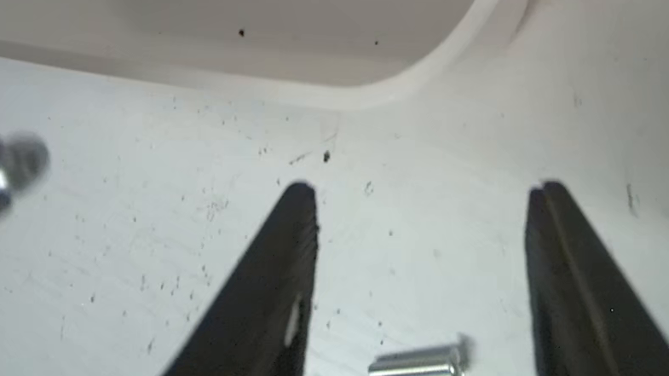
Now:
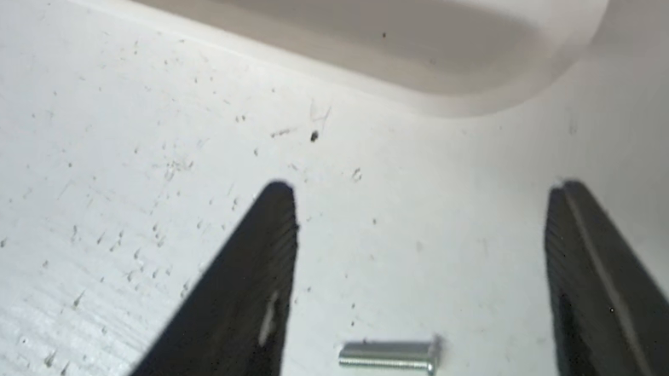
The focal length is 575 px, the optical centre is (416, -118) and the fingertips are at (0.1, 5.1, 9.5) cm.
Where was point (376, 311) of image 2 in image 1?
[401, 327]
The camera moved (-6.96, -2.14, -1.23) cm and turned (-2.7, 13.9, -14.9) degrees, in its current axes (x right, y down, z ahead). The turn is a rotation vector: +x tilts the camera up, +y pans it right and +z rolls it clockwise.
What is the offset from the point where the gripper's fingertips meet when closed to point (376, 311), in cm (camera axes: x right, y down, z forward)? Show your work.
Same point in image 1: (401, 327)
Lens distortion: small
Without the rotation = (401, 327) rotated by (2.7, -13.9, 14.9) degrees = (146, 273)
Disparity in x = 146 - 376 = -230 px
Pixels from centre = 146 - 416 = -270 px
Depth = (focal length * move right - pixels from centre * move ahead) / disparity = (575 * (-6.96) - (-270) * (-1.23)) / (-230) = (-4002 - 332.1) / (-230) = -4334.1 / (-230) = 18.8 cm
Right of the camera ~ -1.3 cm
Down from the camera ~ 13.1 cm
From the fingertips = (right, down, depth) - fingertips = (-1.3, 13.1, 18.8) - (0.1, 5.1, 9.5) = (-1.4, 8.0, 9.3) cm
Between the fingers? no
